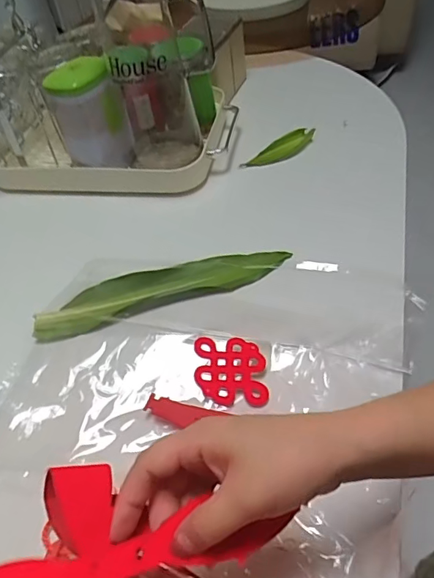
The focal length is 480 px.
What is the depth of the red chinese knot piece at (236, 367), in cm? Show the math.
Endpoints: (194, 372), (265, 372)
Actual size ≈ 6.5 cm
Size in the image = 265 - 194 = 71 px
Distance from the camera = focal length · actual size / size in the image = 480 · 6.5 / 71 = 43.9 cm
